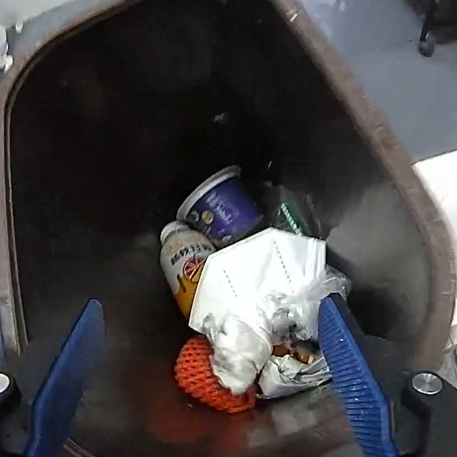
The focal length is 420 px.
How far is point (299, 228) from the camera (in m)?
0.470
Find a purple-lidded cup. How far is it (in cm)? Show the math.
Position in the image: (220, 205)
Edges: (191, 224), (250, 194)
Apparent span = √((250 - 191)² + (224 - 194)²) = 66 px
Actual span ≈ 7.2 cm
Distance from the camera = focal length · actual span / apparent span = 420 · 7.2 / 66 = 45.8 cm
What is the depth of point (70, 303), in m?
0.252
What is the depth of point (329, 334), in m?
0.106
